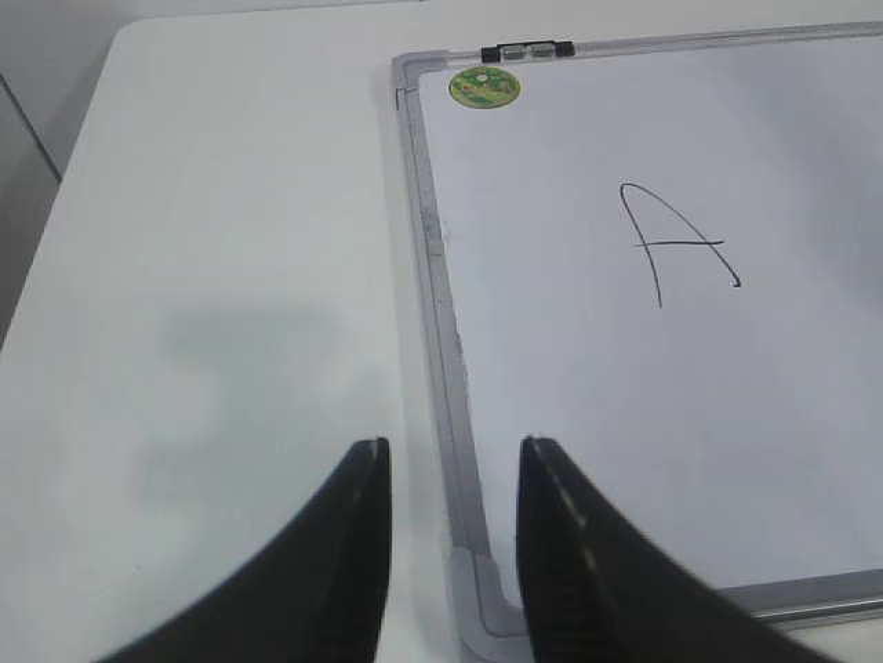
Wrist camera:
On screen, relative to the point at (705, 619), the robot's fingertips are higher.
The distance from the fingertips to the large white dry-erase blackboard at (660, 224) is 35cm.
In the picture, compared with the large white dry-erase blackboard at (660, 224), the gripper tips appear lower.
